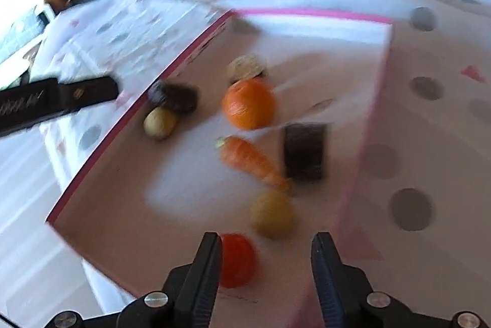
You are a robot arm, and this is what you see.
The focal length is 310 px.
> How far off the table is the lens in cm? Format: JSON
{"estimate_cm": 17.4}
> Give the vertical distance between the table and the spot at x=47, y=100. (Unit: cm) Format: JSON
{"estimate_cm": 11.7}
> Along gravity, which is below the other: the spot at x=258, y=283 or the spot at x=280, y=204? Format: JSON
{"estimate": "spot at x=258, y=283"}
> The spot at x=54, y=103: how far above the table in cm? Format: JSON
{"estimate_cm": 11.4}
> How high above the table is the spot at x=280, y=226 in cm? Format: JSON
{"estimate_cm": 1.7}
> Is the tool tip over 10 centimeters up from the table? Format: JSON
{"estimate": false}
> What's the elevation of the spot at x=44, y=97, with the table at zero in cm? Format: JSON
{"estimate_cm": 11.9}
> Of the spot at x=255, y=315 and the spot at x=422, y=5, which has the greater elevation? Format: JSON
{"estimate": "spot at x=422, y=5"}
